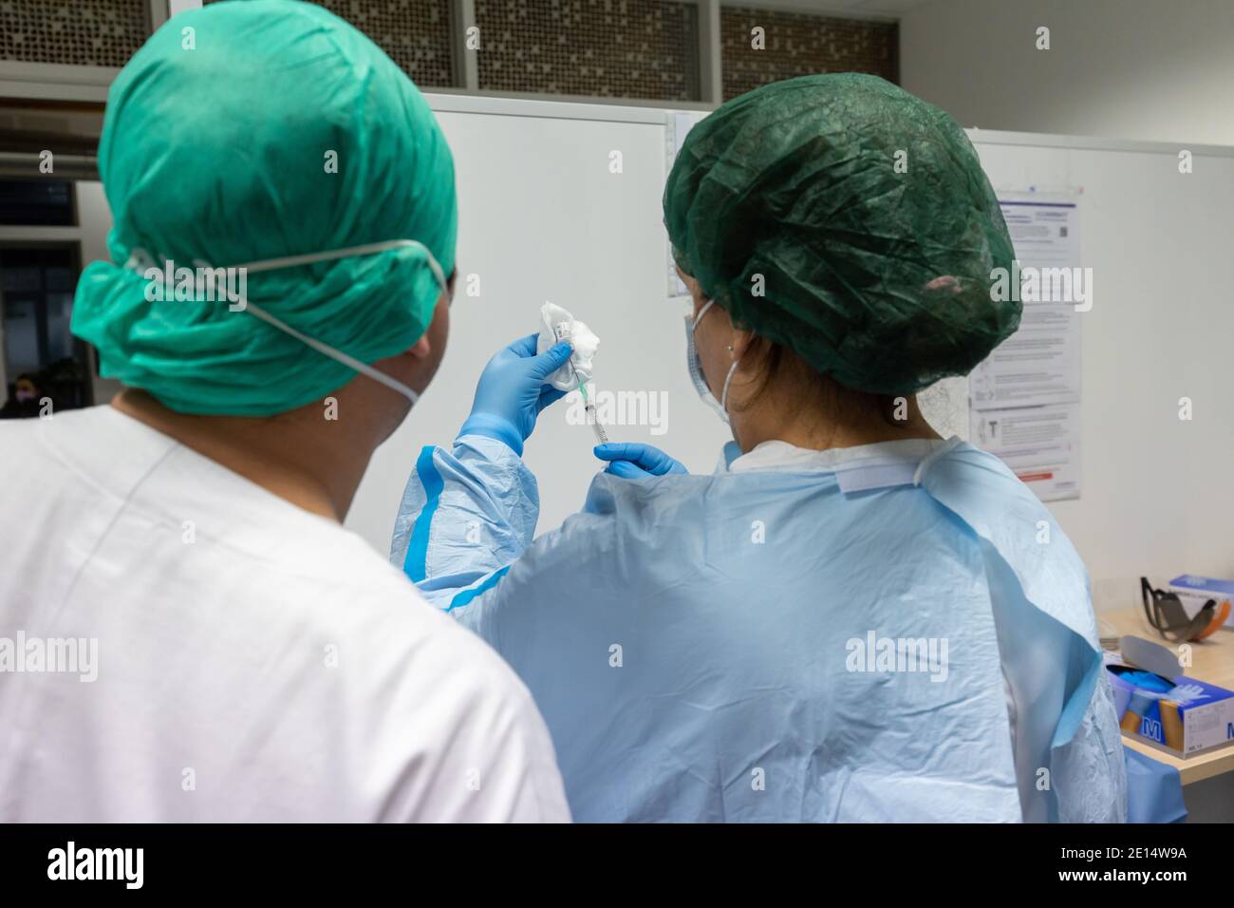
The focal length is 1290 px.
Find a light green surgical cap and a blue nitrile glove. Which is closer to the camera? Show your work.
Light green surgical cap: at (844, 229), depth ~ 90.6 cm
Blue nitrile glove: at (514, 391), depth ~ 122.0 cm
Comparison: 90.6 < 122.0
Closer: light green surgical cap
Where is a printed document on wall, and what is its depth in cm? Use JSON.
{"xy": [1037, 351], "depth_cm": 175.2}
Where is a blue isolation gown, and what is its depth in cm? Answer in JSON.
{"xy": [786, 633], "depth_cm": 89.4}
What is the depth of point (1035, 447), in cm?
176.3
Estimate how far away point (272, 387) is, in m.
0.787
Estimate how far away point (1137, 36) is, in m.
2.275
